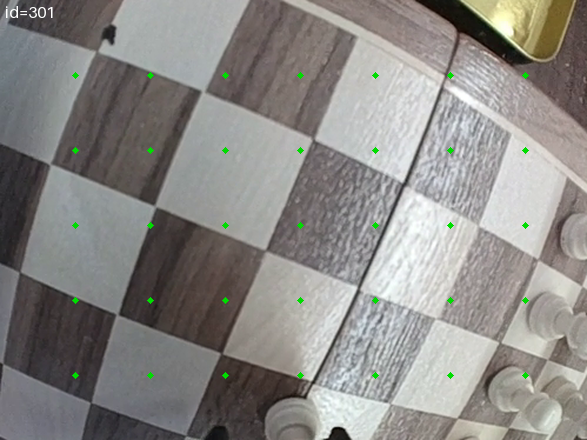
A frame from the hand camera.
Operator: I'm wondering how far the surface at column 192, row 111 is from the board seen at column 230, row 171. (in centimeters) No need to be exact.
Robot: My estimate is 2 centimeters.
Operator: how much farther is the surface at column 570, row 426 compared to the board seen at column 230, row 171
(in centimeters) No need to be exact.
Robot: Around 4 centimeters, I think.
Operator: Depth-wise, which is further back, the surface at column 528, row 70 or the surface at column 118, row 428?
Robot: It would be the surface at column 528, row 70.
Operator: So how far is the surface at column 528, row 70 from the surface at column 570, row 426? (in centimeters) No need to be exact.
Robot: ~16 centimeters
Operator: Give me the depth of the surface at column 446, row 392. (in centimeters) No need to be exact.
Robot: Roughly 12 centimeters.
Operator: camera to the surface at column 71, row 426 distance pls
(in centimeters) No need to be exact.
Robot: The surface at column 71, row 426 sits about 10 centimeters away.
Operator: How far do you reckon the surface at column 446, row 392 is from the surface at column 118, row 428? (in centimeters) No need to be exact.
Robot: Approximately 10 centimeters.
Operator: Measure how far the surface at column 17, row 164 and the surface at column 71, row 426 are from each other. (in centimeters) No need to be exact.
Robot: Estimated: 8 centimeters.
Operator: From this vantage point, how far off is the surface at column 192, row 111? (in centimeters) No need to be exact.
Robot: Depth: 9 centimeters.
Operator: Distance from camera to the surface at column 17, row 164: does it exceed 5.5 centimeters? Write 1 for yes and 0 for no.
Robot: 1
